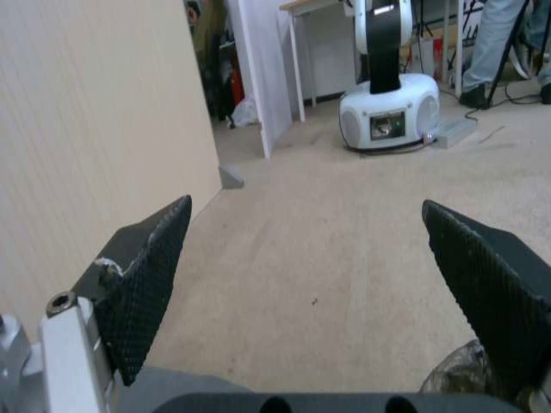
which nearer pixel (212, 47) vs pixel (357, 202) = pixel (357, 202)
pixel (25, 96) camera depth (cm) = 76
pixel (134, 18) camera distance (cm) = 107
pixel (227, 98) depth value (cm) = 309
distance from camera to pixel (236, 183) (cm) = 151
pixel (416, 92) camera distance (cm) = 133
